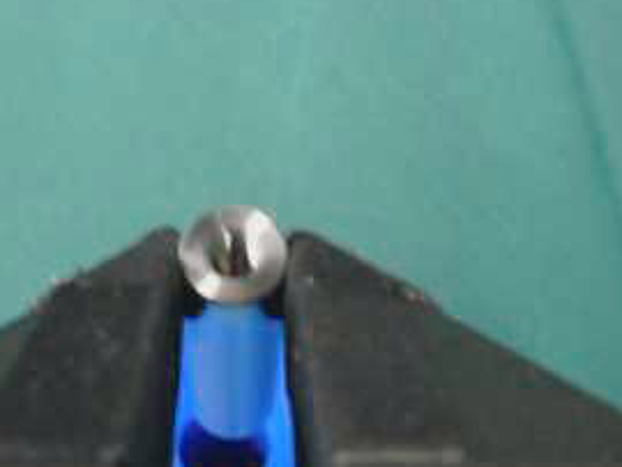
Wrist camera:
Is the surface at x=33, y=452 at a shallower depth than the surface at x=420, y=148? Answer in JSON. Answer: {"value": true}
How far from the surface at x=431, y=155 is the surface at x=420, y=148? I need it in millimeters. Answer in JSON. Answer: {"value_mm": 3}
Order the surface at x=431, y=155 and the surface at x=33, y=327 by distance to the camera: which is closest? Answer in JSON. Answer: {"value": "surface at x=33, y=327"}
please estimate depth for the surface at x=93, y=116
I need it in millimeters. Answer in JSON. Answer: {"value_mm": 295}
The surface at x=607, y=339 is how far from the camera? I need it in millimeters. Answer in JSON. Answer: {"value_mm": 279}
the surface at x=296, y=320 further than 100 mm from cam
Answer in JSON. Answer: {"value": true}
